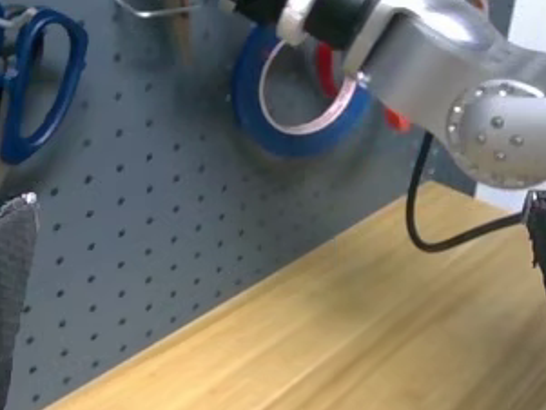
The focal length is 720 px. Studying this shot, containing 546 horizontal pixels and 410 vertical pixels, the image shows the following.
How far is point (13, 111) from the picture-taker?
0.32m

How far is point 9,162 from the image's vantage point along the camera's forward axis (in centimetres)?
33.1

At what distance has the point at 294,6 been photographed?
1.102ft

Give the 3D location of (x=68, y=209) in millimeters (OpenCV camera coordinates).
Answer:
(-123, 3, 415)

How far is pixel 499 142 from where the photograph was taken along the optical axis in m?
0.33

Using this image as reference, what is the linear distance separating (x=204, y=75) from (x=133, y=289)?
155mm

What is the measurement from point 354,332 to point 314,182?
13.3cm

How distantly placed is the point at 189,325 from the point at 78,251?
5.72 inches

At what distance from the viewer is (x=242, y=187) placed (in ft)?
1.78

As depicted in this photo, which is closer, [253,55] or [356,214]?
[253,55]

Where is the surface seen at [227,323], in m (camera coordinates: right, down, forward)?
(-0.037, 0.092, 0.560)

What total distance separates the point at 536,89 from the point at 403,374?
0.28m

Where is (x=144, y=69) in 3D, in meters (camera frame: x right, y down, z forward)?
(-0.078, -0.081, 0.419)

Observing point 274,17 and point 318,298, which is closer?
point 274,17

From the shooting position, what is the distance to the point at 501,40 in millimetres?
334

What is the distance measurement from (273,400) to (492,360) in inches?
6.97

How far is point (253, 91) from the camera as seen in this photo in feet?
1.52

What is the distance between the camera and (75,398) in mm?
477

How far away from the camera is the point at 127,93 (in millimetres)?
416

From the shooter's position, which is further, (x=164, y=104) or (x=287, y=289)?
(x=287, y=289)

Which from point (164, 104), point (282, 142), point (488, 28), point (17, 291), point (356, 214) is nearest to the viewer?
point (17, 291)

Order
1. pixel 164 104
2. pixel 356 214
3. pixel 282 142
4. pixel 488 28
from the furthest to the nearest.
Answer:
pixel 356 214, pixel 282 142, pixel 164 104, pixel 488 28

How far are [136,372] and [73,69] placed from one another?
24.8 centimetres
